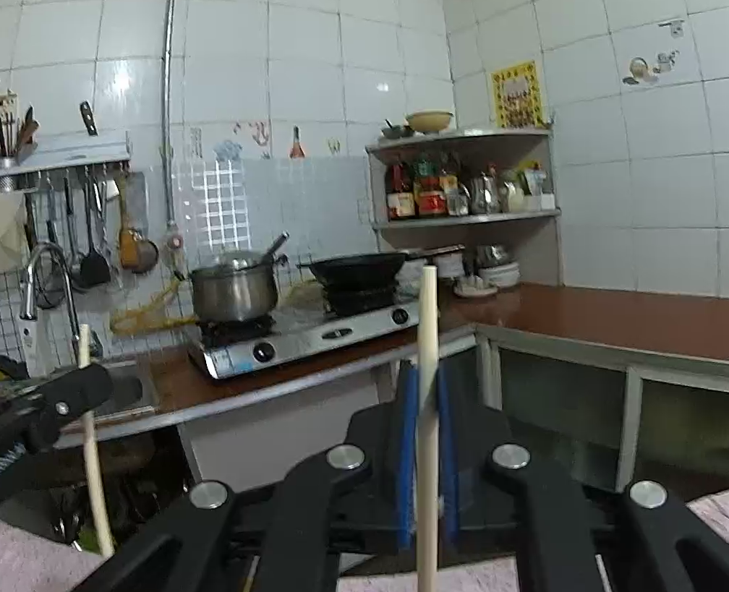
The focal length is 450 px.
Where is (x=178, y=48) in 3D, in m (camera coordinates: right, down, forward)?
(-0.692, -0.849, 1.308)

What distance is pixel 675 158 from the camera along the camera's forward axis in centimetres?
119.1

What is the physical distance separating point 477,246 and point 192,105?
4.222 ft

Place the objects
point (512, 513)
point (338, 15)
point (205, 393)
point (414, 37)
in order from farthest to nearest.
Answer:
point (414, 37)
point (338, 15)
point (205, 393)
point (512, 513)

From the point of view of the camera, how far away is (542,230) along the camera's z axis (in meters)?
1.739

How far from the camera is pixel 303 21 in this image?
5.084ft

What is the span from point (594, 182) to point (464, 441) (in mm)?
1700

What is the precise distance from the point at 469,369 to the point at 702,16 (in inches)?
57.46

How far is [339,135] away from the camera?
5.599ft

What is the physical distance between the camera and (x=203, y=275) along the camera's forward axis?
3.729ft

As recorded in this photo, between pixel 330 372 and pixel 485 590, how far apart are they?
2.487 ft

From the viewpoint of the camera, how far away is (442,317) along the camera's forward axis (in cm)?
149.0

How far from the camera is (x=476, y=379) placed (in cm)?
140.4

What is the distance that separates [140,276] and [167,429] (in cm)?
56.8

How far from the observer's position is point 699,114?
3.503ft

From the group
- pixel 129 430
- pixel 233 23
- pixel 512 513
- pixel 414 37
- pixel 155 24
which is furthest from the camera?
pixel 414 37

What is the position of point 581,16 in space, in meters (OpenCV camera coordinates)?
(0.820, -1.088, 1.332)

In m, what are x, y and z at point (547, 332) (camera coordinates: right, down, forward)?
(0.501, 0.109, 1.154)

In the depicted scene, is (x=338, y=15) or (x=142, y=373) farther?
(x=338, y=15)

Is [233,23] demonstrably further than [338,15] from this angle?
No

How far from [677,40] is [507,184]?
874 millimetres

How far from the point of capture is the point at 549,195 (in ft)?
5.347
